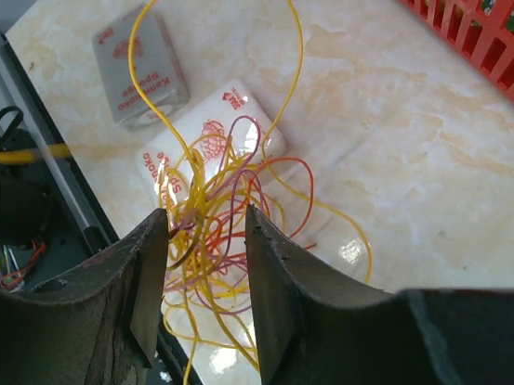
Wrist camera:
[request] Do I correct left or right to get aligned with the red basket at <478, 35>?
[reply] right
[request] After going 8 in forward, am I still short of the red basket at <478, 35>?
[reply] nope
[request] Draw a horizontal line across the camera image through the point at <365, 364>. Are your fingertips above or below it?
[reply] above
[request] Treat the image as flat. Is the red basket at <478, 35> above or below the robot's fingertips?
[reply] above
